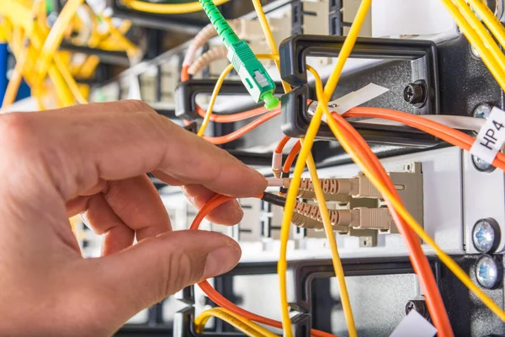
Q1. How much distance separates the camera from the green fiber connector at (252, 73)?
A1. 13.8 in

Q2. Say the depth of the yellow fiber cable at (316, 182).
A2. 14.0 in

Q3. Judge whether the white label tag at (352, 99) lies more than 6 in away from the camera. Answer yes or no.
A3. yes

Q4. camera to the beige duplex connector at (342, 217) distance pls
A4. 15.4 in

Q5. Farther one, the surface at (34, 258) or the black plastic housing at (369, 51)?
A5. the black plastic housing at (369, 51)

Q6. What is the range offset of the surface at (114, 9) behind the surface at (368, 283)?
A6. 3.7 in

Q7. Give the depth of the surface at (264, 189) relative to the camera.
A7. 14.7 in

